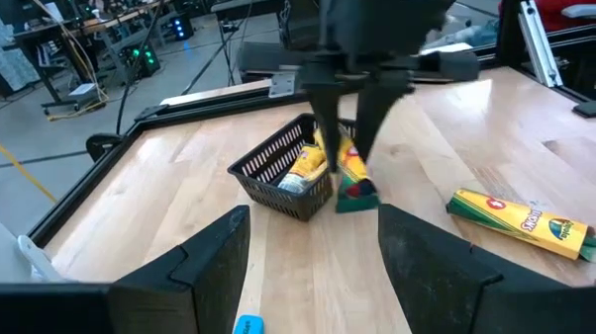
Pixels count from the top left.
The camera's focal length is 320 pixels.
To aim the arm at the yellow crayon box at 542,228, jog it 7.8 inches right and 3.3 inches down.
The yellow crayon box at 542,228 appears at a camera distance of 10.0 inches.
